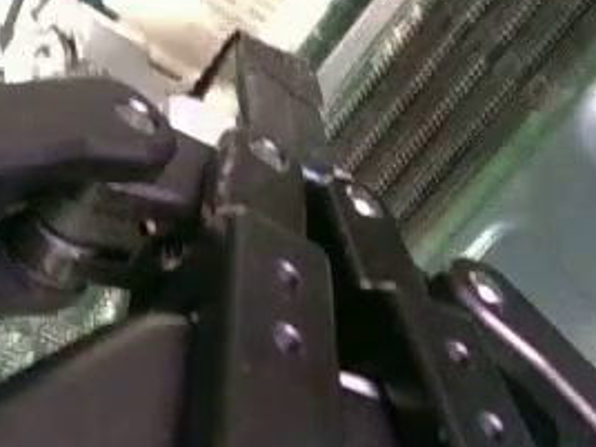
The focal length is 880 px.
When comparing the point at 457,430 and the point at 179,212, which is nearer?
the point at 457,430

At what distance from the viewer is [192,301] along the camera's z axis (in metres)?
0.097

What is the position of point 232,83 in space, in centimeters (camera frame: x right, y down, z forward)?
(-1.1, -2.4, 15.2)

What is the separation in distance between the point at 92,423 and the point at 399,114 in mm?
149

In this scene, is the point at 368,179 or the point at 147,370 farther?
the point at 368,179

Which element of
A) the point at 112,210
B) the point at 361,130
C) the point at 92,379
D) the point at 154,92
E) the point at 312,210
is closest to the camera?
the point at 92,379

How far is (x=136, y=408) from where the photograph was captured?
0.079 metres

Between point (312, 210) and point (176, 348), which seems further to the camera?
point (312, 210)

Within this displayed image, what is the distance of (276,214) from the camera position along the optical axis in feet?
0.373

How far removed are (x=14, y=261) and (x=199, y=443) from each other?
0.151ft

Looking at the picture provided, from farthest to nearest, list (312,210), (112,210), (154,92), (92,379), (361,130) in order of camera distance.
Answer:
(361,130) → (154,92) → (312,210) → (112,210) → (92,379)

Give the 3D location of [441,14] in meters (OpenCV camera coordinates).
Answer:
(0.032, -0.047, 0.200)

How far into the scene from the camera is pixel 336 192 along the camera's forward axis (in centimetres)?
13.1

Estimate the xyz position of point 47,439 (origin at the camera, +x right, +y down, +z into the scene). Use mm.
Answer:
(-20, 17, 71)

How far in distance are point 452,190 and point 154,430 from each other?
15.9cm

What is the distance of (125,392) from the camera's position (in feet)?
0.262

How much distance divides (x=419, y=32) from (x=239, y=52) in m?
0.061

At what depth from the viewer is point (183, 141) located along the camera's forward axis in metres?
0.125

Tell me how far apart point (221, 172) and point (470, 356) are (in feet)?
0.127

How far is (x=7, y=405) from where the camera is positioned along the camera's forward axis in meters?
0.071

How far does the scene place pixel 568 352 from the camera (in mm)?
123

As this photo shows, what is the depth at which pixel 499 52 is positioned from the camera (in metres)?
0.209
